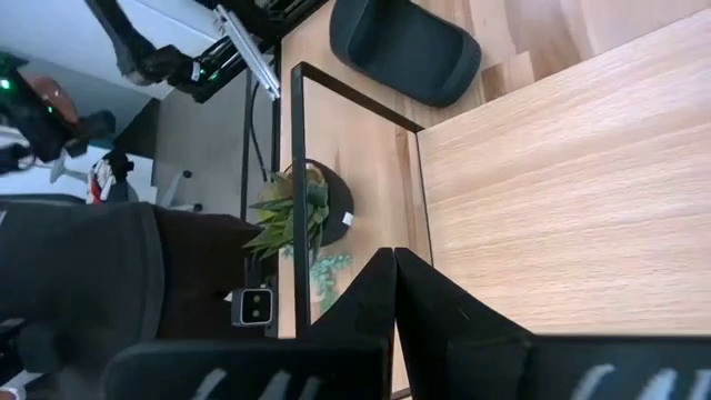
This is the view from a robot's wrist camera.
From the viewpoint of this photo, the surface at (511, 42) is 32 cm away.
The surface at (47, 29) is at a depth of 254 cm.
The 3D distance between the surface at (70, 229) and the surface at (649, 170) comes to 65 cm.
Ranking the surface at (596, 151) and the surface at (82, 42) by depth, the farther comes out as the surface at (82, 42).
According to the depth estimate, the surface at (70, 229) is 50 cm from the camera.
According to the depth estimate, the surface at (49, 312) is 45 cm from the camera.
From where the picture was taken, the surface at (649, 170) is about 20 cm away.
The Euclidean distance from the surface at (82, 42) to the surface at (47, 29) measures 20 cm.
